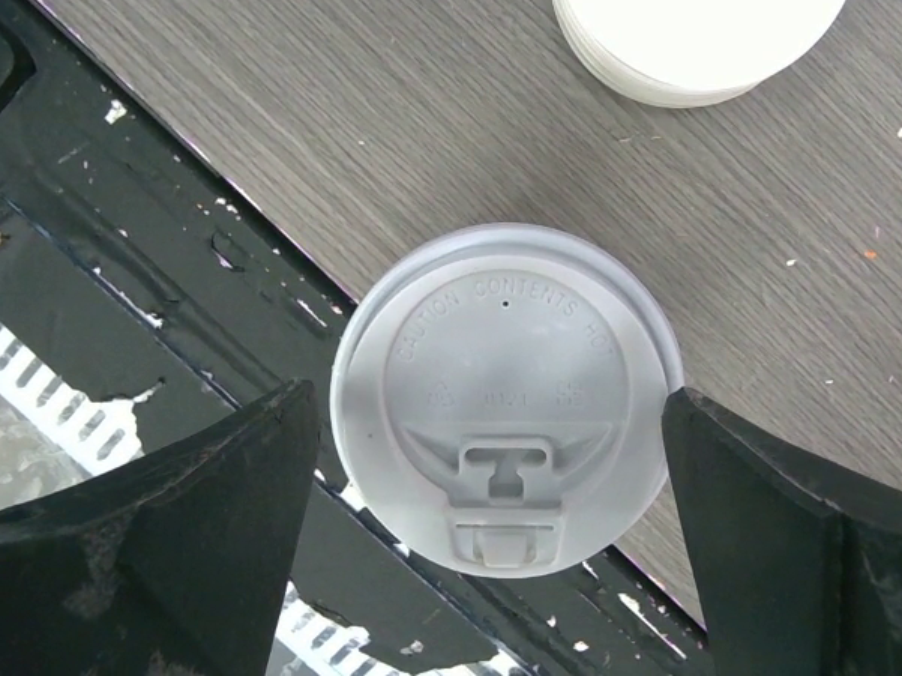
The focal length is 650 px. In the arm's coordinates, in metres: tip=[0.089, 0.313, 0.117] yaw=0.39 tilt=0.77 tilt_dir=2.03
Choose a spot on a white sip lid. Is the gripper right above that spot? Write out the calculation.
White sip lid: pixel (508, 364)
Going straight down, the gripper lands at: (490, 399)
Offset right in the image ≈ 0.003 m
Offset up in the image ≈ 0.008 m
Image right, in the arm's axes = (cos(yaw), sin(yaw)) = (cos(0.39), sin(0.39)) = (0.925, 0.380)
Image up, in the arm's axes = (-sin(yaw), cos(yaw)) = (-0.380, 0.925)
Move = offset right * image right + offset up * image up = 0.003 * (0.925, 0.380) + 0.008 * (-0.380, 0.925) = (0.000, 0.009) m
Goal = tip + move = (0.089, 0.313) + (0.000, 0.009) = (0.089, 0.322) m
Distance to move = sqrt(0.000^2 + 0.009^2) = 0.009 m
Lined up (within 0.02 m)? 0.009 < 0.02, so yes
